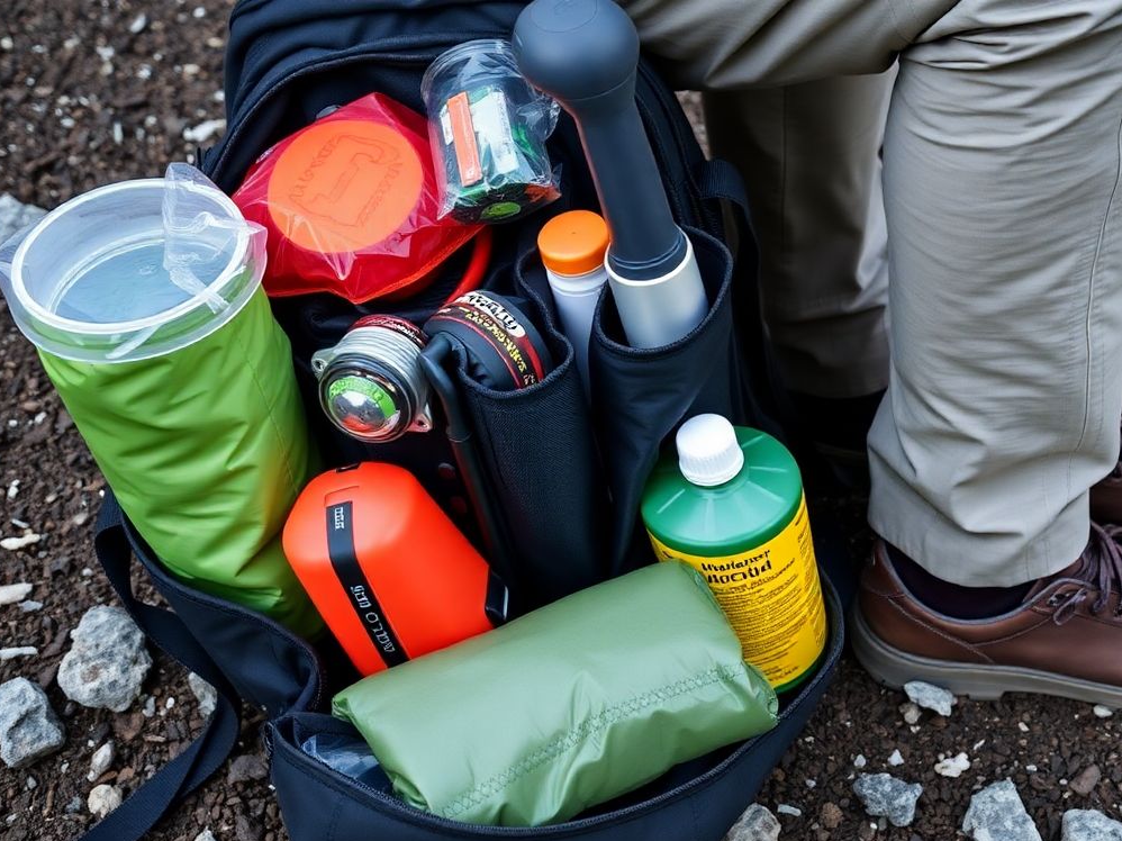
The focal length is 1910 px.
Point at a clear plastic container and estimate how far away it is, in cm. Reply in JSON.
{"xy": [132, 271], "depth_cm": 107.5}
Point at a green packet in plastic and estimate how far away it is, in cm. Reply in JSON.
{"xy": [563, 704], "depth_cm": 104.2}
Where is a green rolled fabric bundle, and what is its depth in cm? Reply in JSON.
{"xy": [174, 373], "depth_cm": 103.0}
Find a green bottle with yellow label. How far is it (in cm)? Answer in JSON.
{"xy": [742, 539], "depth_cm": 109.6}
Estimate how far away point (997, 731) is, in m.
1.258
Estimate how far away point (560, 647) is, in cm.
106.6
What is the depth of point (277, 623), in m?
1.110
